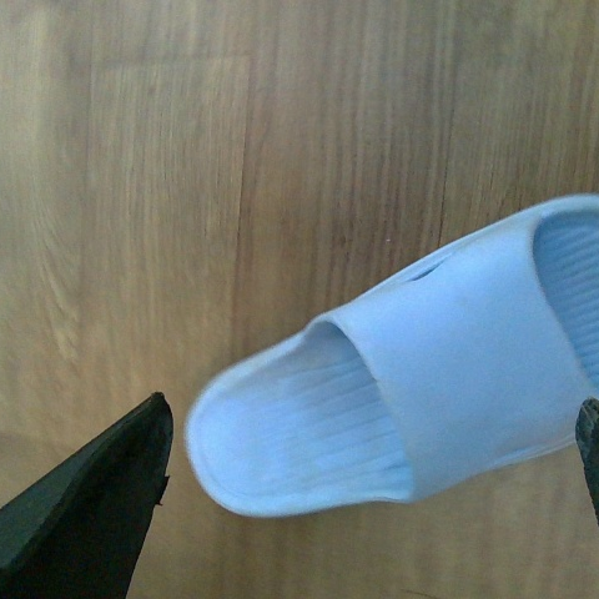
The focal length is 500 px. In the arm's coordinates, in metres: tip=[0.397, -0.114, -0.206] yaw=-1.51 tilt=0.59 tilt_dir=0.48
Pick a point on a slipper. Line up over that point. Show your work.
Slipper: at (457, 371)
Going straight down, the gripper lands at: (404, 371)
Gap right in the image ≈ 0.019 m
Gap up in the image ≈ 0.000 m
Image right, in the arm's axes = (cos(yaw), sin(yaw)) = (cos(-1.51), sin(-1.51)) = (0.061, -0.998)
Image up, in the arm's axes = (-sin(yaw), cos(yaw)) = (0.998, 0.061)
Move = gap right × image right + gap up × image up = 0.019 × (0.061, -0.998) + 0.000 × (0.998, 0.061) = (0.001, -0.019) m
Goal = tip + move = (0.397, -0.114) + (0.001, -0.019) = (0.398, -0.133) m
Length of the move = √(0.001² + (-0.019)²) = 0.019 m
Already lined up (within 0.02 m)? 0.019 < 0.02, so yes
